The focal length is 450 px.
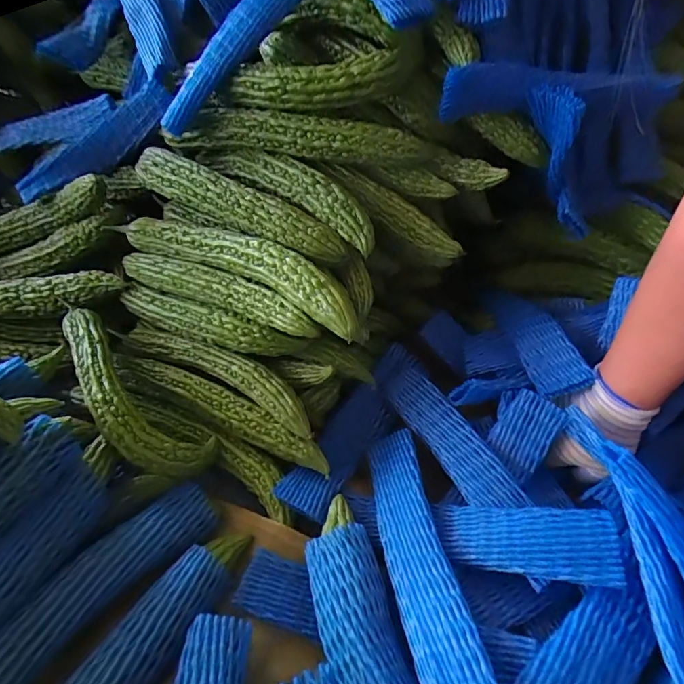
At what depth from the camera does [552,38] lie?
1.581 feet

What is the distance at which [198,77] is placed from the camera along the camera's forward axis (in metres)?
0.462

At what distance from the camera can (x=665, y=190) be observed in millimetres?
563

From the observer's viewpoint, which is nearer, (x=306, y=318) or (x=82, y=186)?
(x=306, y=318)

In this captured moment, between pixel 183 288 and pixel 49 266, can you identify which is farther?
pixel 49 266

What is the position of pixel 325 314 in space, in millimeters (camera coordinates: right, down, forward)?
(-15, -25, 403)

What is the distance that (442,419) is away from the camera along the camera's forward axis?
1.586 ft

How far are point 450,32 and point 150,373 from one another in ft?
1.599

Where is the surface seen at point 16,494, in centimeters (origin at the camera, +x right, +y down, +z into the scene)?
(-26.5, 12.4, 35.8)

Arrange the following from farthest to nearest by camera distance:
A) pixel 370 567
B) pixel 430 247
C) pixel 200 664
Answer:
pixel 430 247 → pixel 370 567 → pixel 200 664

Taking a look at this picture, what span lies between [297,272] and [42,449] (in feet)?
0.885

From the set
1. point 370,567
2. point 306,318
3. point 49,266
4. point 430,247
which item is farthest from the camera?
point 49,266

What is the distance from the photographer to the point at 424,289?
61.7 centimetres

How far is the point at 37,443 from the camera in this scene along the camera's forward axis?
0.376 metres

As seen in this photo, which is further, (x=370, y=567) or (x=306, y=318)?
(x=306, y=318)

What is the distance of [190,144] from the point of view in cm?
52.9

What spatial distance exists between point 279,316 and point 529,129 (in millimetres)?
344

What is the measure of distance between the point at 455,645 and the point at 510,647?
48 mm

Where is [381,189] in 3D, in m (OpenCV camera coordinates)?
(0.043, -0.168, 0.485)

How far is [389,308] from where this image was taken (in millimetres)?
597

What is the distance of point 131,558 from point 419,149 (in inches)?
18.81

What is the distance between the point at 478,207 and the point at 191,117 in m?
0.355

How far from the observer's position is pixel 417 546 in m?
0.379
